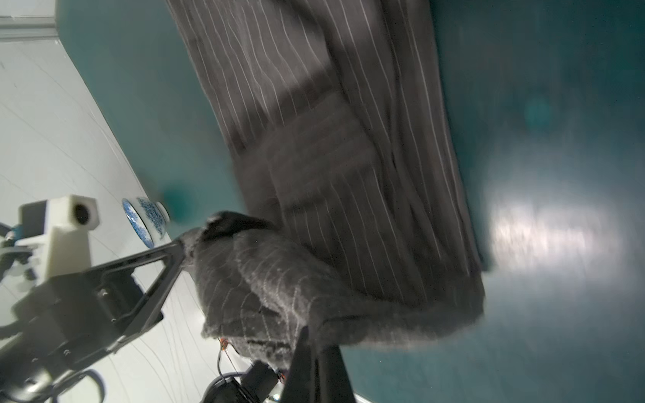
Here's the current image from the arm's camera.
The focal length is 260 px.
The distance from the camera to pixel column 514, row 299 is 18.5 centimetres.
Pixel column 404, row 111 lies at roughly 16.8 centimetres from the camera.
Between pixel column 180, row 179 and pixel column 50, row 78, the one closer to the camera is pixel column 180, row 179.
